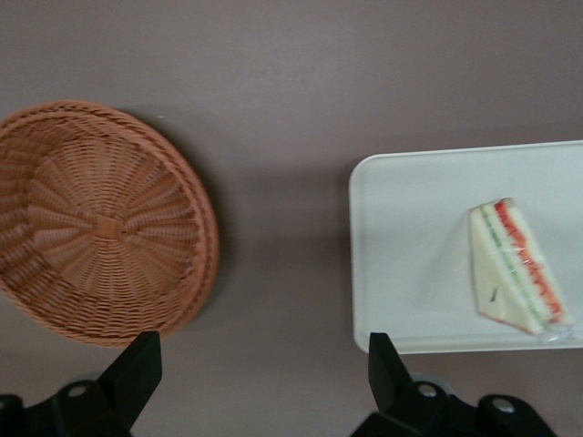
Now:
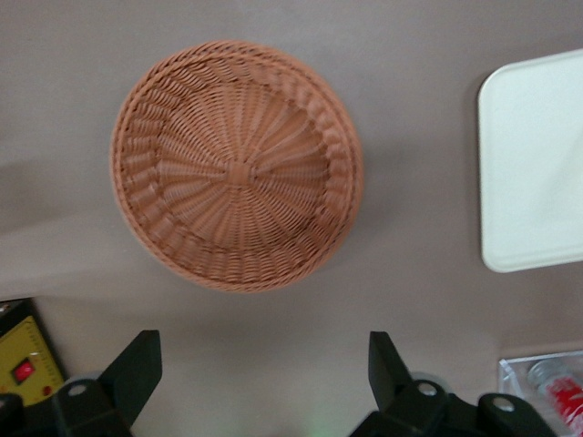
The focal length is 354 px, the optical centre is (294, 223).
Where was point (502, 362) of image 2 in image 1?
out of view
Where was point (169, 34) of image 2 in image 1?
[46, 81]
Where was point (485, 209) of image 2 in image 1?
[358, 290]
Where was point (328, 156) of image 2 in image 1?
[196, 220]
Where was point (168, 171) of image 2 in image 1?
[38, 214]
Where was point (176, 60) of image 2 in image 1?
[32, 113]
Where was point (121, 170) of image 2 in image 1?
out of view
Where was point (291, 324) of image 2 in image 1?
[164, 379]
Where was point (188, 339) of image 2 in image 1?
[58, 381]
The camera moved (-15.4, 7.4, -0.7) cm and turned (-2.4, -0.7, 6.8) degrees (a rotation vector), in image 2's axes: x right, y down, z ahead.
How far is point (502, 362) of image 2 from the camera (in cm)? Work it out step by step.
In image 1: out of view, so can't triangulate
Estimated depth ≈ 54.3 cm
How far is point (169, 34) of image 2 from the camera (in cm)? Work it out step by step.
In image 1: (46, 81)
Lens distortion: small
Without the rotation = (46, 81) rotated by (2.4, 0.7, -6.8) degrees = (32, 95)
Disparity in x = 32 − 169 = -137 px
Pixels from centre = 32 − 294 = -262 px
Depth = (focal length × move right − pixels from centre × move ahead) ÷ disparity = (354 × (-15.4) − (-262) × (-0.7)) ÷ (-137) = (-5451.6 − 183.4) ÷ (-137) = -5635 ÷ (-137) = 41.1 cm
